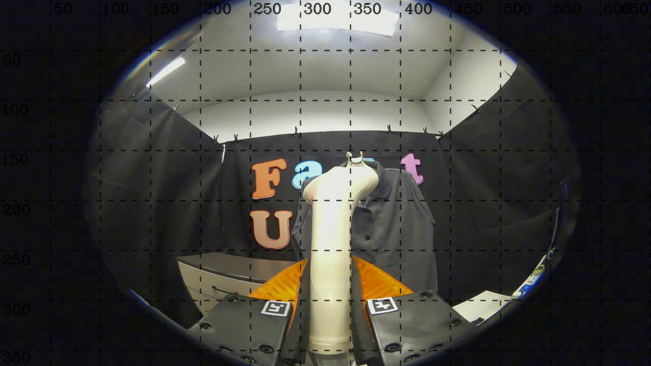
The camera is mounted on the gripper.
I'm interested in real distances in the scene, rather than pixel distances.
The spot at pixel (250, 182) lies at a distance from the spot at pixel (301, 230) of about 93.3cm.
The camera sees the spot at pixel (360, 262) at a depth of 12.2cm.
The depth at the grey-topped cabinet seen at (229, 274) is 46.1cm.
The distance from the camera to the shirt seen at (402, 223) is 49.8cm.
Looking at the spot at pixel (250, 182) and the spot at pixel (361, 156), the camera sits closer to the spot at pixel (361, 156).
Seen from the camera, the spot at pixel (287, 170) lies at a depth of 126.0cm.
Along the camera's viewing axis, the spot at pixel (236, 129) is 200.9cm out.
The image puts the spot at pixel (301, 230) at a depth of 50.2cm.
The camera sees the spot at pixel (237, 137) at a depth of 139.0cm.
